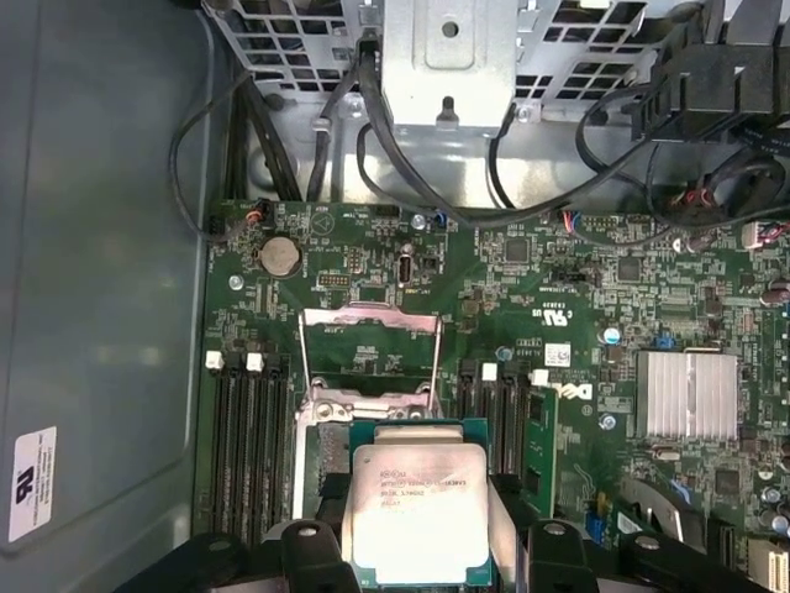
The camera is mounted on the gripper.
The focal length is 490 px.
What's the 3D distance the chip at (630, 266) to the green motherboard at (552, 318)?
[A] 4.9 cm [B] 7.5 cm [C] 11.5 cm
[A] 4.9 cm
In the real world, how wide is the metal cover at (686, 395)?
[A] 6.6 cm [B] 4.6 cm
[B] 4.6 cm
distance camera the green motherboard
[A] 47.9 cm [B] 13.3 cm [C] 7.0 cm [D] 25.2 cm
[D] 25.2 cm
